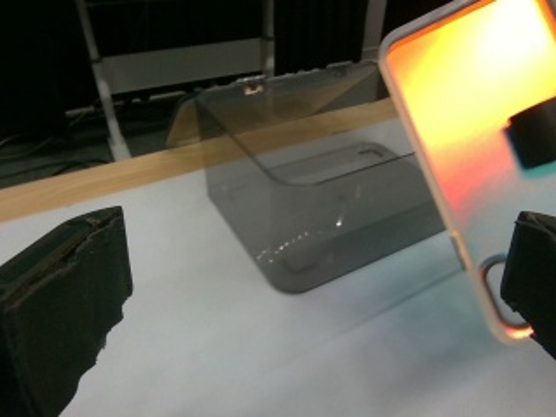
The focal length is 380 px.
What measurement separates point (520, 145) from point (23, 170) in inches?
73.03

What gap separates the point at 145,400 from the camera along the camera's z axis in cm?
21.8

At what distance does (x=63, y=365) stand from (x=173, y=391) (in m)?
0.18

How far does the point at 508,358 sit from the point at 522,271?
0.656ft

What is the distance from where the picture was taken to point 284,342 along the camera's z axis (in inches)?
9.79

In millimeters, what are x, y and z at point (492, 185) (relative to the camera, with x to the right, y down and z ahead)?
(96, -10, 167)

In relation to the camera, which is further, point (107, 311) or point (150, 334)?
point (150, 334)

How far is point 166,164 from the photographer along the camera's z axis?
454 millimetres

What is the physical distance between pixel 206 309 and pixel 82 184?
0.25 m

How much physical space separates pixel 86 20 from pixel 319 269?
1477 millimetres

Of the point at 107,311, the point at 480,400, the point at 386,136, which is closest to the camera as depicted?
the point at 107,311

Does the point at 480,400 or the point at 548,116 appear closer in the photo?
the point at 548,116

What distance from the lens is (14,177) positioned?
1.54 m

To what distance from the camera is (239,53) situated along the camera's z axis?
1742 millimetres

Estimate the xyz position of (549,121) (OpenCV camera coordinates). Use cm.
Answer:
(10.6, -3.4, 14.6)

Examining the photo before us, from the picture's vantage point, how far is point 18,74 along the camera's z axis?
1395 mm

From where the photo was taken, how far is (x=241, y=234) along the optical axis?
0.31 metres

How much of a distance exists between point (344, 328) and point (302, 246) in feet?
0.21

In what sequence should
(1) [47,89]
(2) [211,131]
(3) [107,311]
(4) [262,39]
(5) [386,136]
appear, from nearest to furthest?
(3) [107,311]
(2) [211,131]
(5) [386,136]
(1) [47,89]
(4) [262,39]

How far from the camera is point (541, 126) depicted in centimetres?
14.9

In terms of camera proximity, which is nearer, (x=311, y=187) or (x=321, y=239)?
(x=311, y=187)

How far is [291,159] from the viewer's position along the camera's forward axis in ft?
1.43

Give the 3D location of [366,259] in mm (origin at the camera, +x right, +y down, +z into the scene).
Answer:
(70, 40, 299)
